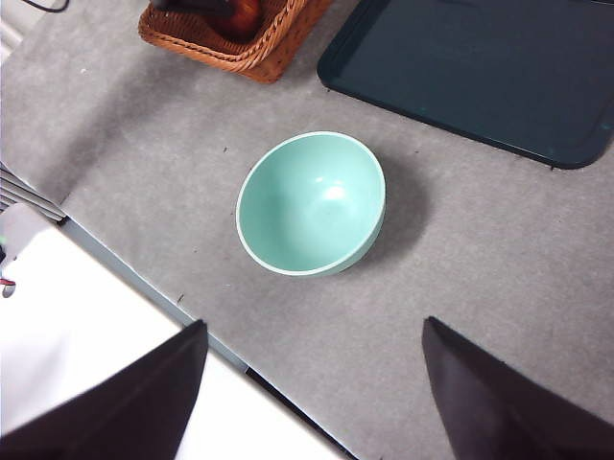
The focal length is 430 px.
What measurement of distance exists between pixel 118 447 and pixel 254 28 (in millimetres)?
468

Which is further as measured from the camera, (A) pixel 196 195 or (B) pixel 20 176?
(B) pixel 20 176

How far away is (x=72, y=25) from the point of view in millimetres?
652

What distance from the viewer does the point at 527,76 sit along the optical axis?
0.357 meters

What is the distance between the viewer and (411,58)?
0.406 m

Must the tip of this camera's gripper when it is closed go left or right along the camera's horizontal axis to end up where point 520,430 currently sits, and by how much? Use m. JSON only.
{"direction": "right", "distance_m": 0.034}

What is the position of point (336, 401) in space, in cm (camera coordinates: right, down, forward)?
(1.6, 12.6, 31.7)

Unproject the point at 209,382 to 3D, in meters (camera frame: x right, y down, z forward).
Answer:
(-0.087, 0.127, 0.358)

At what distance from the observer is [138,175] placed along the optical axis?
0.481 m

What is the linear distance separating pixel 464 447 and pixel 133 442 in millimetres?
70

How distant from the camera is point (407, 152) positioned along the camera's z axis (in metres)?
0.375

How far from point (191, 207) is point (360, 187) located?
0.588 ft

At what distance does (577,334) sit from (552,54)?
8.93 inches

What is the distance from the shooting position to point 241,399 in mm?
343

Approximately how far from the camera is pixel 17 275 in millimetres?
486

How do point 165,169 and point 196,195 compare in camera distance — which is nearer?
point 196,195

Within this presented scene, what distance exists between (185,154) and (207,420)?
26.9 cm

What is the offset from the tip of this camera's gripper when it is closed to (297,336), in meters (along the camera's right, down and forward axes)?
(-0.014, 0.057, 0.224)

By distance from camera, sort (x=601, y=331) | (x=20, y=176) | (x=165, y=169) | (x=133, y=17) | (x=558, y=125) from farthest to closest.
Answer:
1. (x=133, y=17)
2. (x=20, y=176)
3. (x=165, y=169)
4. (x=558, y=125)
5. (x=601, y=331)

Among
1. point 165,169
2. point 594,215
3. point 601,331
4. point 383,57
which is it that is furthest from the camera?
point 165,169

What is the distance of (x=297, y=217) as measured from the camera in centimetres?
38.6

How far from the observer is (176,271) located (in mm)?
413

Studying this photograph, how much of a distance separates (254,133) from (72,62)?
13.98 inches

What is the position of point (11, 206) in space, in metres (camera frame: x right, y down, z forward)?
(-0.375, -0.028, 0.537)

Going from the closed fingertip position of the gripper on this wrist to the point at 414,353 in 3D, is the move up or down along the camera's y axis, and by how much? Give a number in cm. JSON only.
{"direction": "down", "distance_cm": 6.0}

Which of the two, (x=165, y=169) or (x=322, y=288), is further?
(x=165, y=169)

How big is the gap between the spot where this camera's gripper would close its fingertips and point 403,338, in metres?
0.211
